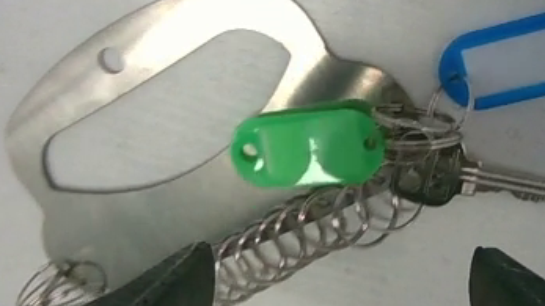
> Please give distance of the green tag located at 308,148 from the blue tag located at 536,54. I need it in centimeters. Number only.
6.7
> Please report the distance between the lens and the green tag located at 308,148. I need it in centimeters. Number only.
17.8
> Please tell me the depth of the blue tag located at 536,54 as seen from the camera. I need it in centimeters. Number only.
16.3
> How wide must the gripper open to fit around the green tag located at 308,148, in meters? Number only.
0.024
